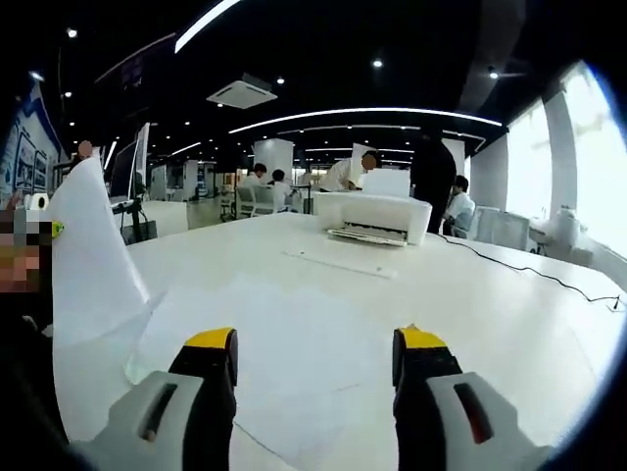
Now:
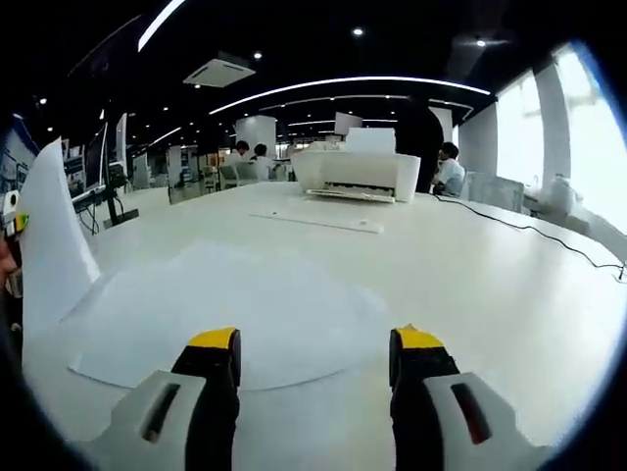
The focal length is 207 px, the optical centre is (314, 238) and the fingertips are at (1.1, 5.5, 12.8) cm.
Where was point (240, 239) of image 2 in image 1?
[272, 278]
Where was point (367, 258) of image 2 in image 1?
[381, 302]
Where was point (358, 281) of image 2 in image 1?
[373, 321]
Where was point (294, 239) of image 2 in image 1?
[319, 282]
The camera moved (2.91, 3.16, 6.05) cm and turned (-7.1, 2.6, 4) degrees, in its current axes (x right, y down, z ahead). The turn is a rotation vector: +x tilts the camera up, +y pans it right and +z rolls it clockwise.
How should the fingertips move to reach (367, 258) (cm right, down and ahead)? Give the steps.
Match in image 1: (381, 302)
Lens distortion: too large to triangulate
Depth ≈ 25.8 cm
Right of the camera ≈ 6.9 cm
Down from the camera ≈ 2.5 cm
From the fingertips = (right, down, depth) − fingertips = (6.9, 2.5, 25.8) − (1.1, 5.5, 12.8) = (5.8, -3.0, 13.0) cm
If I closed now, would that point be between the fingertips? no
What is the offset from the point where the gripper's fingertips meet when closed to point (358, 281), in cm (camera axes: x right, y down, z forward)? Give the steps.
Match in image 1: (373, 321)
Lens distortion: small
Corrected for the turn = (373, 321) rotated by (7.1, -2.6, -4) degrees = (365, 288)
Disparity in x = 365 − 358 = 7 px, too small to triangulate
Depth ≈ 21.1 cm
Right of the camera ≈ 4.6 cm
Down from the camera ≈ 4.5 cm
From the fingertips = (right, down, depth) − fingertips = (4.6, 4.5, 21.1) − (1.1, 5.5, 12.8) = (3.5, -1.0, 8.3) cm
If I closed now, would that point be between the fingertips? no
